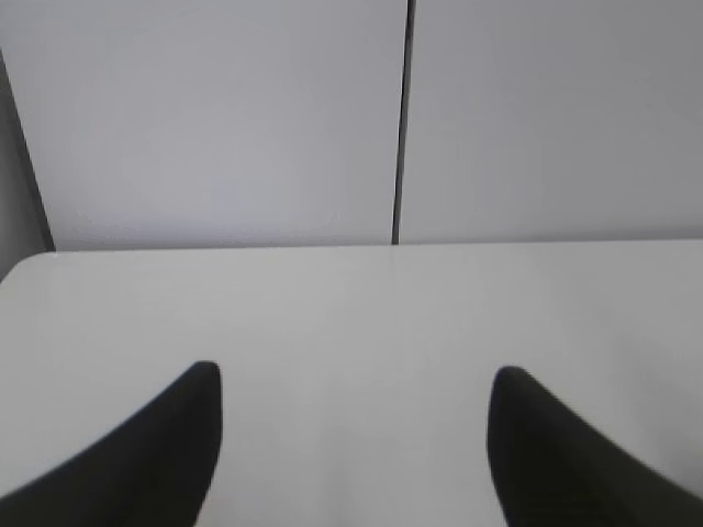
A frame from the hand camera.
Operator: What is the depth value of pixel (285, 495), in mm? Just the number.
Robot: 356
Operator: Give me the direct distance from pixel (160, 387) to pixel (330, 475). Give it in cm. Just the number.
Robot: 16.5
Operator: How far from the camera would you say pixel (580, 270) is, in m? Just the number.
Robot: 0.604
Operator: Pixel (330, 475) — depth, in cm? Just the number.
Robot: 37.0
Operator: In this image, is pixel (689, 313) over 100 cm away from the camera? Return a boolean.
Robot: False
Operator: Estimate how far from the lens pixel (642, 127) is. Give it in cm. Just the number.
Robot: 59.6
